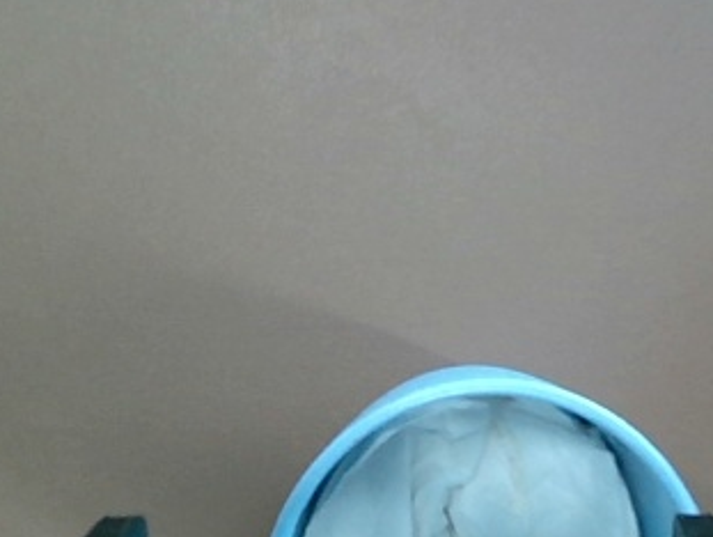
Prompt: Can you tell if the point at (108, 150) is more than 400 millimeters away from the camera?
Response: no

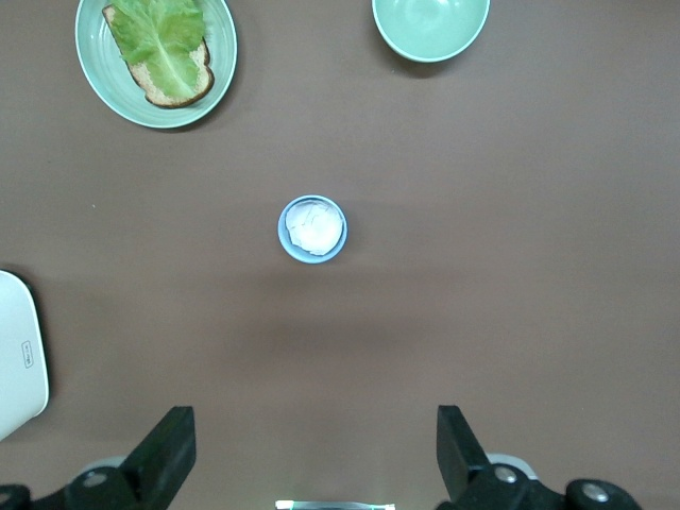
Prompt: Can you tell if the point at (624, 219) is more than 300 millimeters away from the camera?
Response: yes

